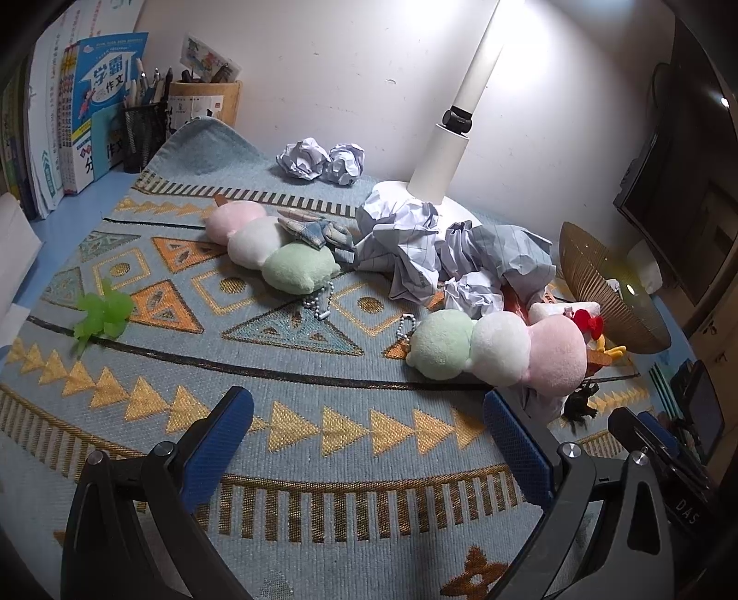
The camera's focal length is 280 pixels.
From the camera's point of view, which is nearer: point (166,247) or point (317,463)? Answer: Point (317,463).
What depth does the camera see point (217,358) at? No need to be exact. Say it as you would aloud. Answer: Fourteen centimetres.
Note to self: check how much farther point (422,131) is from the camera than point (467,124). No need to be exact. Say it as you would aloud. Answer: Seven centimetres.
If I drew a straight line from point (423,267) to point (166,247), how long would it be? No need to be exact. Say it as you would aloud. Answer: Twenty-one centimetres.
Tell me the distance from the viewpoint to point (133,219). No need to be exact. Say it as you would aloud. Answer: Nineteen centimetres.
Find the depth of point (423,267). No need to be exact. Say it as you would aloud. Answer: Twenty centimetres.
